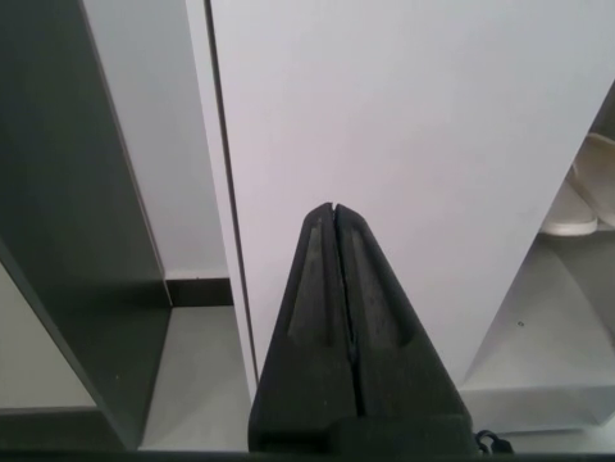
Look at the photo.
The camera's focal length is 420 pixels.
As far as I can tell, point (112, 93) is 20.7 inches from the camera.
Comparing how far point (542, 127) and point (200, 40) are from the camera, the nearer is point (200, 40).
The range from the camera to point (247, 125) is 10.5 inches.
Seen from the camera, point (0, 230) lies at a depth of 12.7 inches.
From the lens, point (240, 131) is about 10.6 inches away.
In this image, the depth of point (393, 45) is roughly 9.5 inches.
Point (200, 40) and point (0, 230) are 9.0 inches apart.
